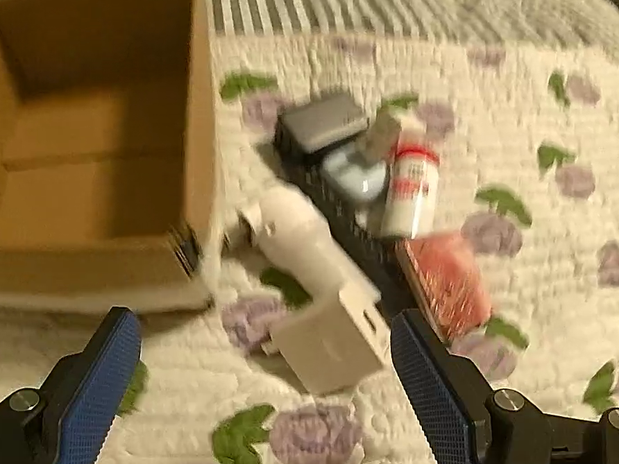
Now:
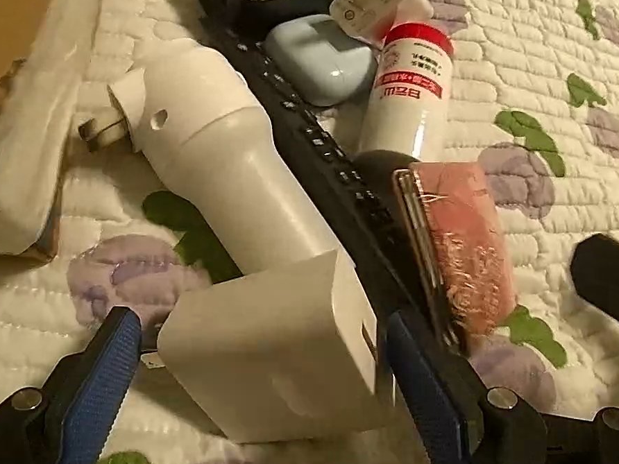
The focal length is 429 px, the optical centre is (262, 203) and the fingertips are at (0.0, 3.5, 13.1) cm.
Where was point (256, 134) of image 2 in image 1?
[321, 232]
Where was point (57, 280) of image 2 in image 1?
[215, 321]
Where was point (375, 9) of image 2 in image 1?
[383, 141]
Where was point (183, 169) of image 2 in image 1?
[283, 254]
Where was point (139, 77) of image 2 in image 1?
[257, 206]
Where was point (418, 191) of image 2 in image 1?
[408, 253]
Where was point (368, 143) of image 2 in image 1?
[386, 229]
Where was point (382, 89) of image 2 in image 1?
[392, 193]
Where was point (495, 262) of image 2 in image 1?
[467, 289]
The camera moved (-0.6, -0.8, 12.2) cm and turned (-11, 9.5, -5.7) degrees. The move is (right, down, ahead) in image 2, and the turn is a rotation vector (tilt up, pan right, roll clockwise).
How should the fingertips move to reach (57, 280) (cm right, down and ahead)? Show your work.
Same point in image 1: (215, 321)
Lens distortion: too large to triangulate
Estimated depth ≈ 13.1 cm
Right of the camera ≈ -6.9 cm
Down from the camera ≈ 2.6 cm
Offset = (right, down, depth) - fingertips = (-6.9, 2.6, 13.1) - (0.0, 3.5, 13.1) = (-6.9, -0.9, 0.0) cm
Between the fingers? no
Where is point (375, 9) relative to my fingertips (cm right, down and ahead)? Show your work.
Same point in image 1: (383, 141)
Lens distortion: too large to triangulate
Estimated depth ≈ 17.1 cm
Right of the camera ≈ 5.0 cm
Down from the camera ≈ -8.6 cm
Offset = (right, down, depth) - fingertips = (5.0, -8.6, 17.1) - (0.0, 3.5, 13.1) = (5.0, -12.1, 4.0) cm
Between the fingers? no
